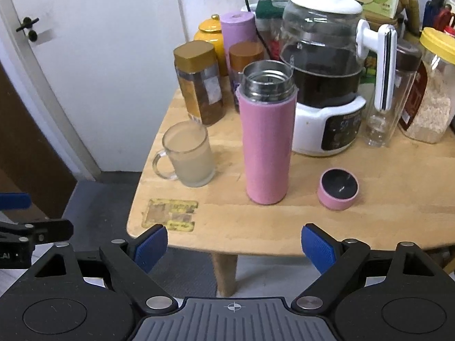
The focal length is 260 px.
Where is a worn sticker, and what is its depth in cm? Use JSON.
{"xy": [174, 214], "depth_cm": 38.0}
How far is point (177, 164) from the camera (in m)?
0.368
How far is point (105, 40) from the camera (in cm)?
67.6
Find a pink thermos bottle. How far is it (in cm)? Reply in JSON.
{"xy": [266, 90], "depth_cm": 23.4}
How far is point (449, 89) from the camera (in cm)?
33.4
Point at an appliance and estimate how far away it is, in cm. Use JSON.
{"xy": [327, 41], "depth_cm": 28.7}
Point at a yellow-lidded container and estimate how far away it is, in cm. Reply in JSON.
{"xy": [440, 86], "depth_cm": 34.4}
